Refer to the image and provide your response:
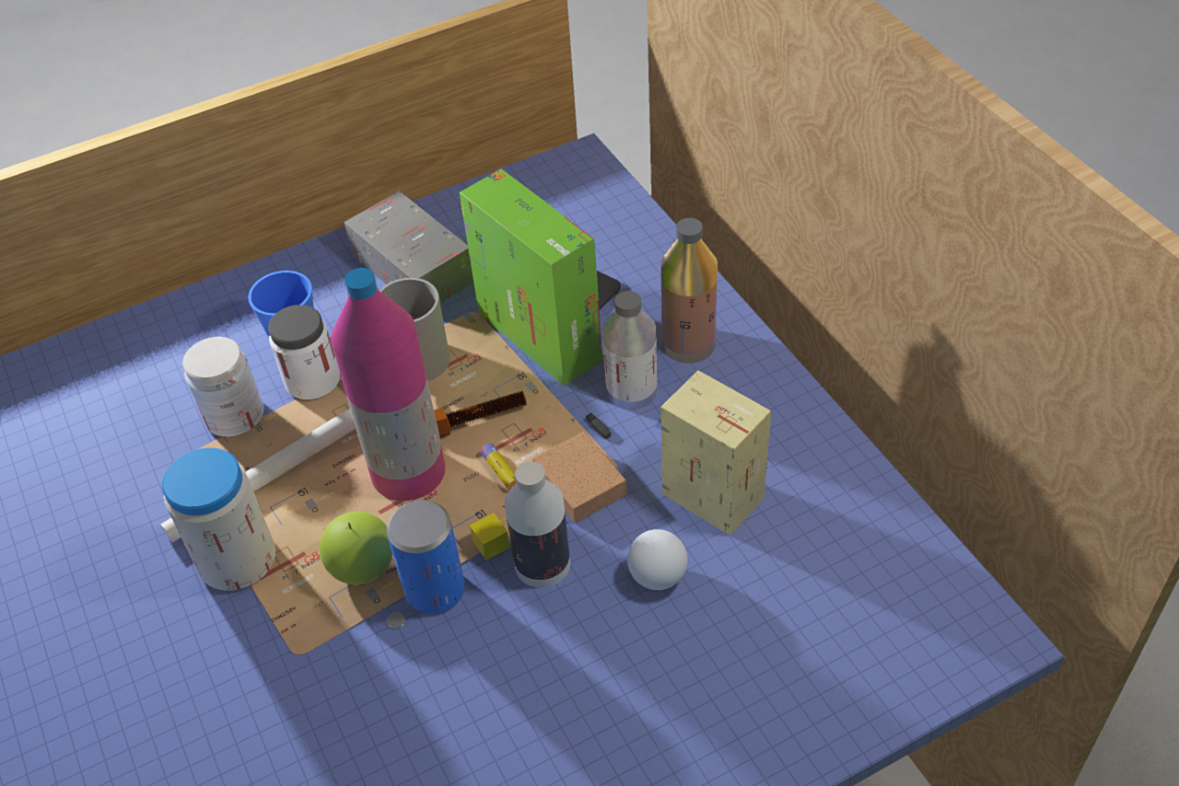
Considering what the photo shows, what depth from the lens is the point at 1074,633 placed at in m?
1.501

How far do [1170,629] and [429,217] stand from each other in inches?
55.24

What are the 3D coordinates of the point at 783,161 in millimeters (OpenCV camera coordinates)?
(246, -294, 1679)

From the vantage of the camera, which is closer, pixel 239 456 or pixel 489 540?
pixel 489 540

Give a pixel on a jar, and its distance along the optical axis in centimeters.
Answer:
[223, 387], 153.0 centimeters

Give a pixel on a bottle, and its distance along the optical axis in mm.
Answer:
(388,390), 1378 mm

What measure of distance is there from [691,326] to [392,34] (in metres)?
2.168

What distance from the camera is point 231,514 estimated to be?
1361 mm

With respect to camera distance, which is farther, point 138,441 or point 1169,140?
point 1169,140

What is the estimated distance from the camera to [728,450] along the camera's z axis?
1.358 meters

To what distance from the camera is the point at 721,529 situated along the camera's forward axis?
1467 mm

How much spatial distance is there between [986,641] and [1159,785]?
0.875 meters

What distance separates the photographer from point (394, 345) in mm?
1347

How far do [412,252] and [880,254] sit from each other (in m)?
0.590

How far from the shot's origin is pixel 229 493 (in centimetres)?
134.8

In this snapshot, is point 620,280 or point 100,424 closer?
point 100,424

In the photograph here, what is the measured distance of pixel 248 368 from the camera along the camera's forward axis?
155.6cm

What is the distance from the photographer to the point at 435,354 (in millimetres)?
1616

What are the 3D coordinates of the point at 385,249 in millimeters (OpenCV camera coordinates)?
(-264, -185, 1714)
